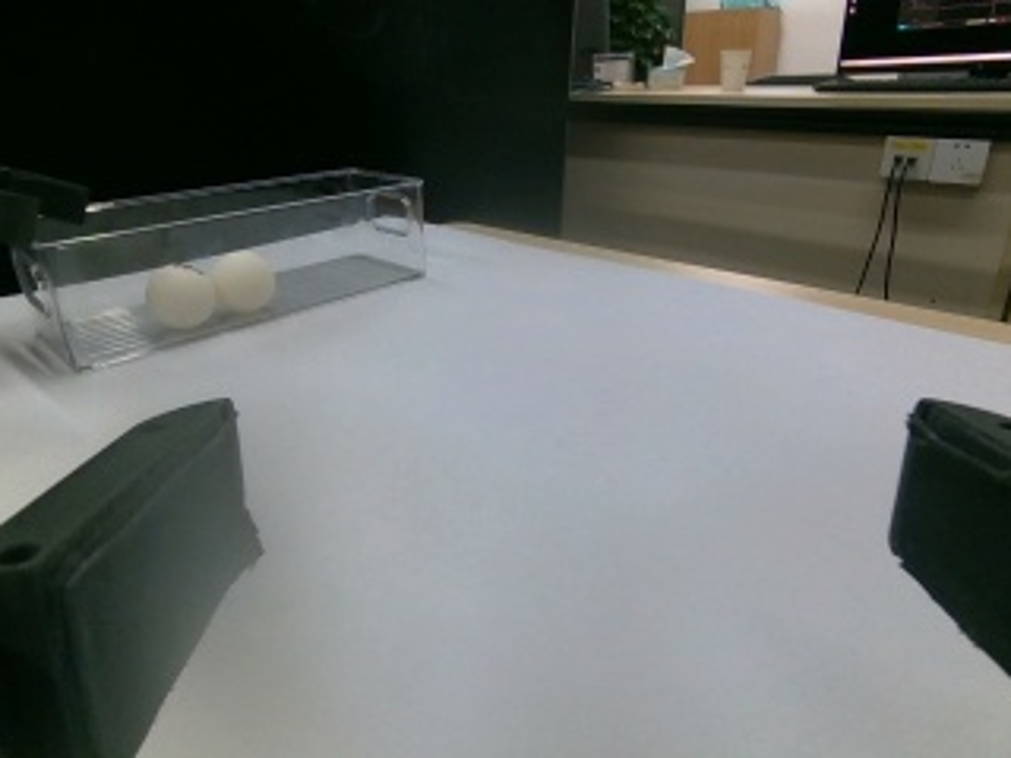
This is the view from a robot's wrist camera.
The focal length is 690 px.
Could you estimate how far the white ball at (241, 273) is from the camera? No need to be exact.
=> 42 cm
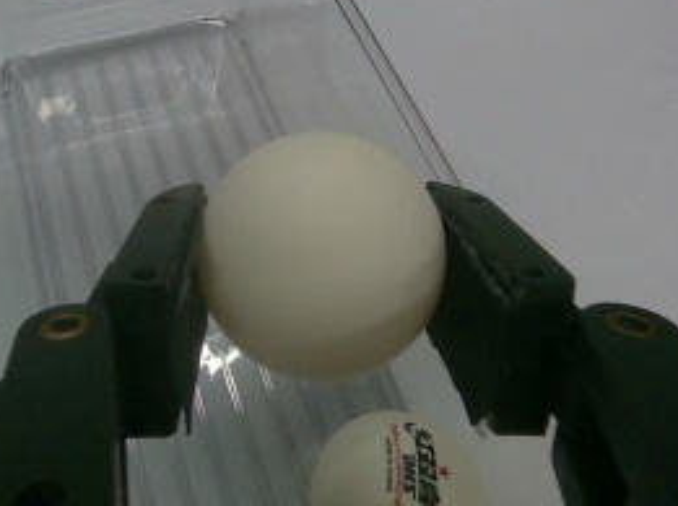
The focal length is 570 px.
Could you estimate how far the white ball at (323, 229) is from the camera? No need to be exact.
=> 7 cm
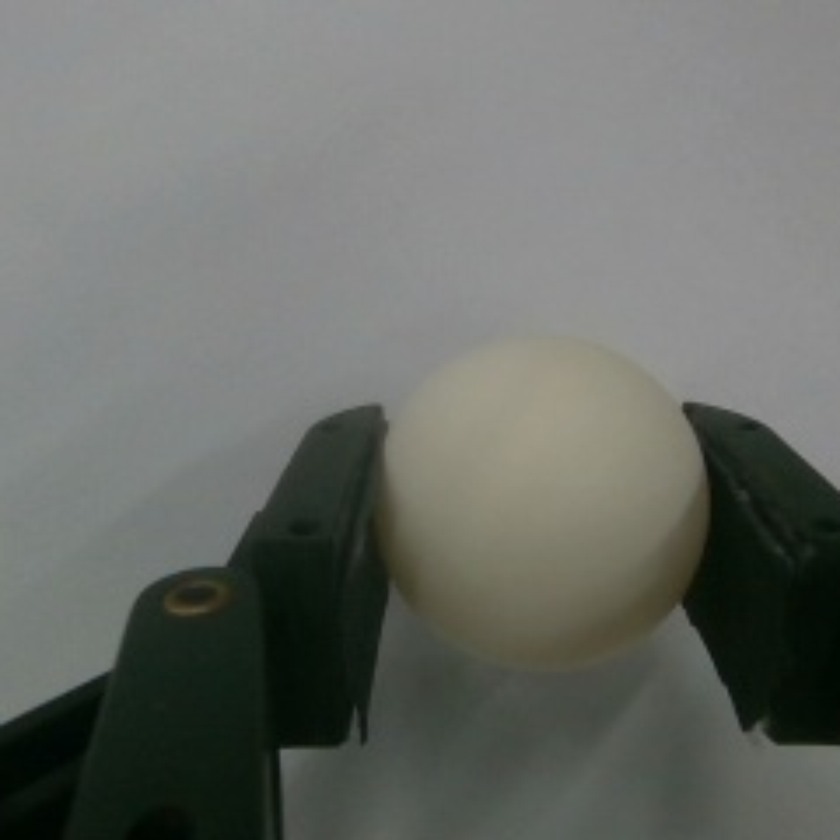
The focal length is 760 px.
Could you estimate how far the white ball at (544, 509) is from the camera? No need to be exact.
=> 8 cm
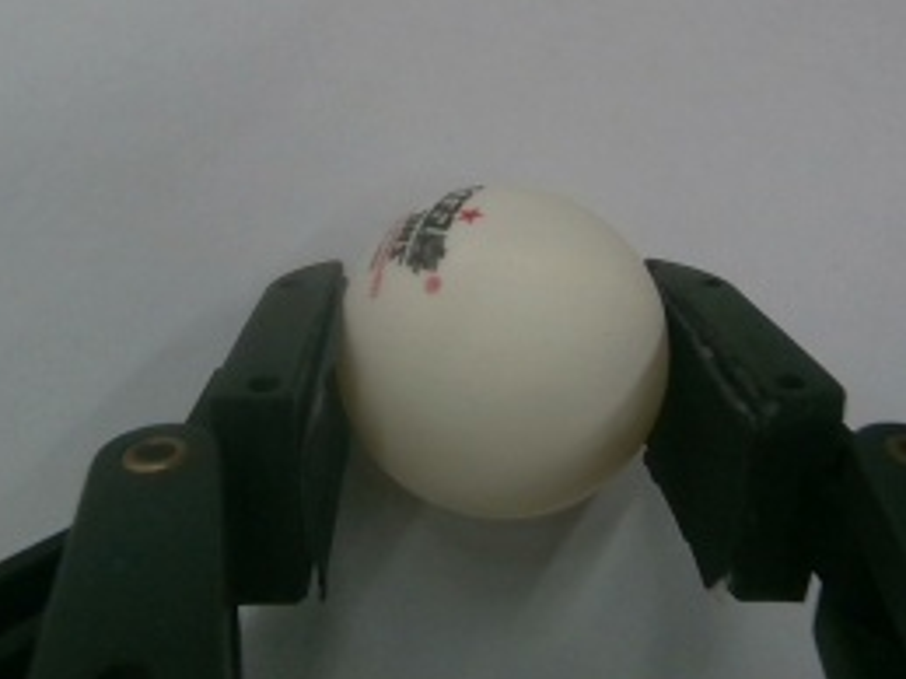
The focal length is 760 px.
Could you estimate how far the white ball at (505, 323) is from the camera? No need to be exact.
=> 7 cm
